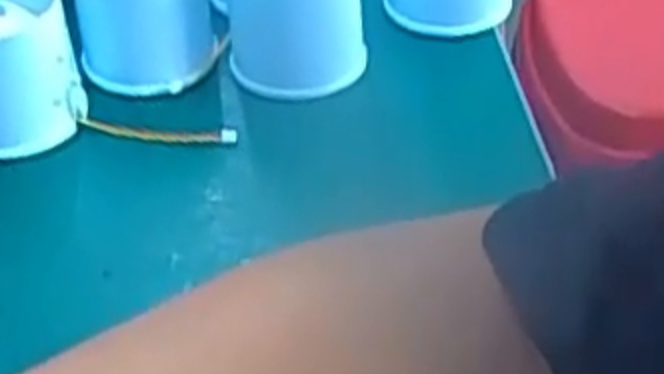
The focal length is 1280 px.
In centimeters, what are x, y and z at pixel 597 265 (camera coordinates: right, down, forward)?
(5.9, 1.7, 28.2)

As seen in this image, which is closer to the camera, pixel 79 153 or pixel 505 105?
pixel 79 153

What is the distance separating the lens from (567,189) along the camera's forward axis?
301 millimetres

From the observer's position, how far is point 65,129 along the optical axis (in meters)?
0.492

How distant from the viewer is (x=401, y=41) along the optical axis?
539 mm

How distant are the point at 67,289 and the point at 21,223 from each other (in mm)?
42

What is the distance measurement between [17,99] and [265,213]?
0.101m

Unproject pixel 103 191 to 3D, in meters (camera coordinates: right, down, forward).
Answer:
(-0.083, 0.001, 0.467)

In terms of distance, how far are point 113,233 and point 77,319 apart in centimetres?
3.8

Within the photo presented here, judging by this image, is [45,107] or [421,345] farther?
[45,107]

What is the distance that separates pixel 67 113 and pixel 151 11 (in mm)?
50

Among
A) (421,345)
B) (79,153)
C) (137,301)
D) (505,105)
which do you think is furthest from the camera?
(505,105)

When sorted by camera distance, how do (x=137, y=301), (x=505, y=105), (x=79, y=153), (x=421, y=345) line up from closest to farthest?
1. (x=421, y=345)
2. (x=137, y=301)
3. (x=79, y=153)
4. (x=505, y=105)

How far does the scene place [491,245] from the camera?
1.001 feet

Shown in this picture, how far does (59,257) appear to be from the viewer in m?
0.440

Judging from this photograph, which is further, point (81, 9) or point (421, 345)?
point (81, 9)

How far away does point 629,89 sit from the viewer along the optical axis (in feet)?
3.468

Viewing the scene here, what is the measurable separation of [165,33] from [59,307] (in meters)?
0.129

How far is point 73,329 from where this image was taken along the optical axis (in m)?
0.420

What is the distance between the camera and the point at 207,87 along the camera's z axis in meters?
0.516

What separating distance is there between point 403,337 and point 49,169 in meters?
0.222

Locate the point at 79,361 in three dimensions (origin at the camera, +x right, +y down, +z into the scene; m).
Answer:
(-0.057, 0.039, 0.289)

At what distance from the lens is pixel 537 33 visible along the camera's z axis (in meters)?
0.999
